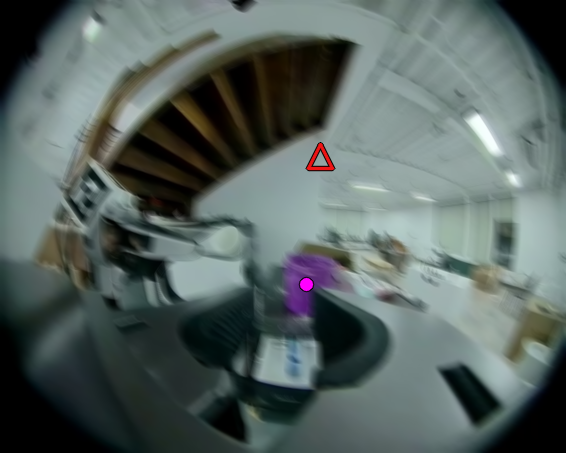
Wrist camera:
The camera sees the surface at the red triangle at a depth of 1.74 metres.
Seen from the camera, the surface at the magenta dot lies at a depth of 0.36 metres.
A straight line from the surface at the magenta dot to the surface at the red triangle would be 1.82 metres long.
